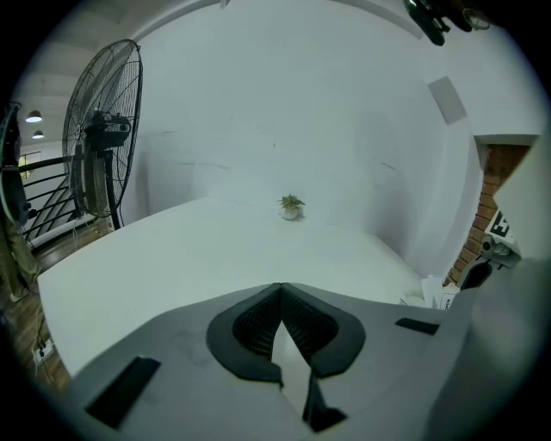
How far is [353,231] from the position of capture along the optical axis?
1.627ft

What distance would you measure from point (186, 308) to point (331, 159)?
1.743 ft

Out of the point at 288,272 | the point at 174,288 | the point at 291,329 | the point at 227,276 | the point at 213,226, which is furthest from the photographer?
the point at 213,226

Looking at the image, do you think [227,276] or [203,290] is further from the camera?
[227,276]

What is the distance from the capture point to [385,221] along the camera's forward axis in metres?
0.481

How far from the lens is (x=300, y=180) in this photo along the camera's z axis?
1.541ft

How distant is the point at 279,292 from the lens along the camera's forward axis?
3.80 inches

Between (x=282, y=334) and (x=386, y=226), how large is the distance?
61.4 cm

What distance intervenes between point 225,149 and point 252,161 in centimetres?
12.5

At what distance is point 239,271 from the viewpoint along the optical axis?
0.187m

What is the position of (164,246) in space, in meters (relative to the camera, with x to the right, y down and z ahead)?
(-0.203, 0.047, 0.187)

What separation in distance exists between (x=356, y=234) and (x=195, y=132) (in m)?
0.792

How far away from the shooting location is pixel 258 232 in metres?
0.327

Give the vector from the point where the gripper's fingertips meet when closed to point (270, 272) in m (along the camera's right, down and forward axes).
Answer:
(-0.019, 0.030, 0.090)

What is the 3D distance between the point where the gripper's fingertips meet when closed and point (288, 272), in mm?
105

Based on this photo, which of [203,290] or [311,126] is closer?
[203,290]

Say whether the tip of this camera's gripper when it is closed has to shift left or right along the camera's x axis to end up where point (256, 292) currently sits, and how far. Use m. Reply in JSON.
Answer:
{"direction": "left", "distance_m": 0.024}

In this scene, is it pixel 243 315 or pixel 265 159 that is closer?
pixel 243 315

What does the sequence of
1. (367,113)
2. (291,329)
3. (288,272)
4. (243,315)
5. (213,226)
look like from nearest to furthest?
(243,315)
(291,329)
(288,272)
(213,226)
(367,113)

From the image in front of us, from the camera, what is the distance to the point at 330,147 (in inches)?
16.53

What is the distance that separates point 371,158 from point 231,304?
597 millimetres

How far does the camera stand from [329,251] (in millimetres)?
301

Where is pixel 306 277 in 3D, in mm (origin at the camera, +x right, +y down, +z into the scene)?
(48, 95, 204)

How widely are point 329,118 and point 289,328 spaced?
1.893ft

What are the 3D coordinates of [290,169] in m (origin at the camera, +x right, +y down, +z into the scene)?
(0.048, -0.191, 0.460)

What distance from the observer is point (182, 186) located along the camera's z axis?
516mm

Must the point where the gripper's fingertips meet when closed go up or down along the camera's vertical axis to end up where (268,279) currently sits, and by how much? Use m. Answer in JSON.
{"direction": "down", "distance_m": 0.035}
